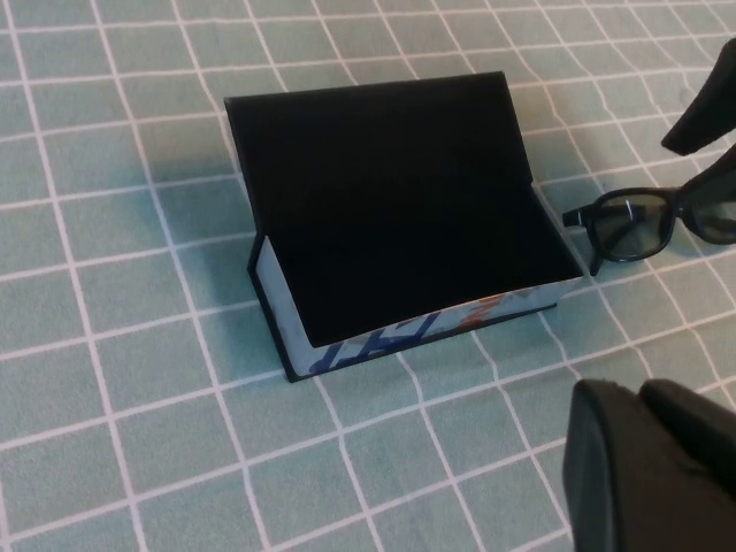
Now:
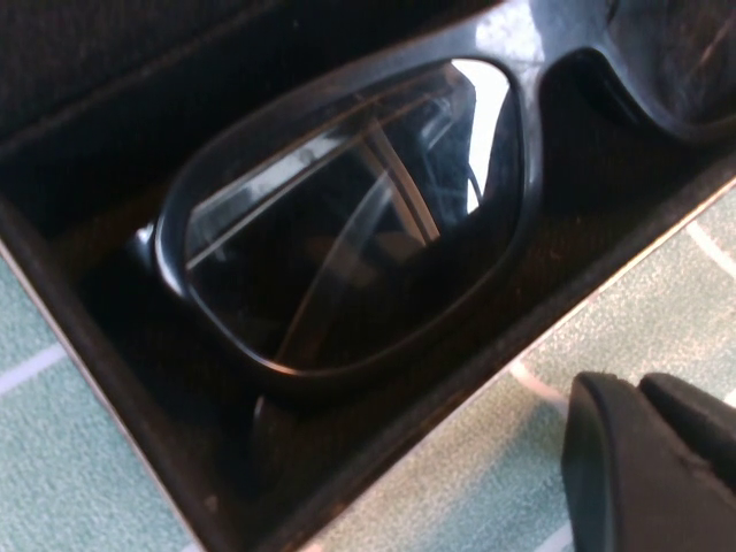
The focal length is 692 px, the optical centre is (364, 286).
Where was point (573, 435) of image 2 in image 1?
on the gripper
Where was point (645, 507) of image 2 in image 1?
on the gripper
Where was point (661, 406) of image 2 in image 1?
on the gripper
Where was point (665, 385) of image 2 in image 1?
on the gripper
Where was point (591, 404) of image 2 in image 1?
on the gripper
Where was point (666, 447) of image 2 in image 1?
on the gripper
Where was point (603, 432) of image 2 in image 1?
on the gripper
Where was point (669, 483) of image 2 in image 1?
on the gripper
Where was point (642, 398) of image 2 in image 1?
on the gripper
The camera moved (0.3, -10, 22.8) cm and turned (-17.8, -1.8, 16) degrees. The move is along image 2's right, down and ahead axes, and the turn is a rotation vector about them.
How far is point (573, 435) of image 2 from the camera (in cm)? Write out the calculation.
In image 1: it moves with the camera, so can't triangulate
Depth by eye: about 10.8 cm
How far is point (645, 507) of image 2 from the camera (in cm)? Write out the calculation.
In image 1: it moves with the camera, so can't triangulate
Depth by eye: about 7.2 cm
